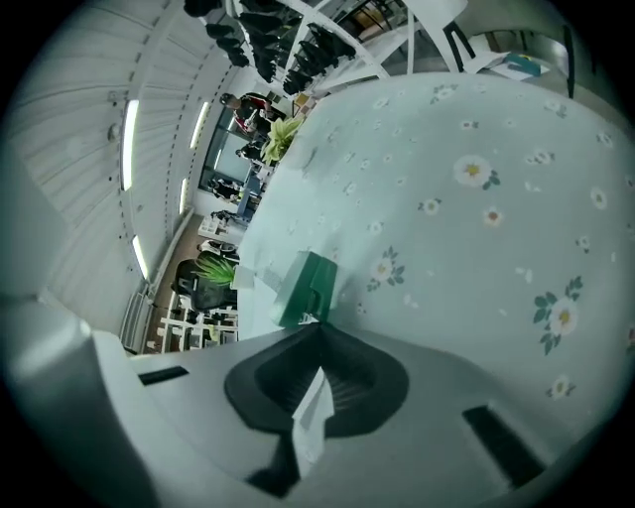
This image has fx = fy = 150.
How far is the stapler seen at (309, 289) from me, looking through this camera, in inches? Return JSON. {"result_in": 4.2}
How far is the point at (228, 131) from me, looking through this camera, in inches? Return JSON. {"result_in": 162.4}
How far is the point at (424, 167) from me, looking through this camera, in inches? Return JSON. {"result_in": 3.1}
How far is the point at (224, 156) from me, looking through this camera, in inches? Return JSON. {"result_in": 184.9}
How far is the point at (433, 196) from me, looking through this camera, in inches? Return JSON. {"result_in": 2.8}
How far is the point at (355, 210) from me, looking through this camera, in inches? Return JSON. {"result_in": 4.7}
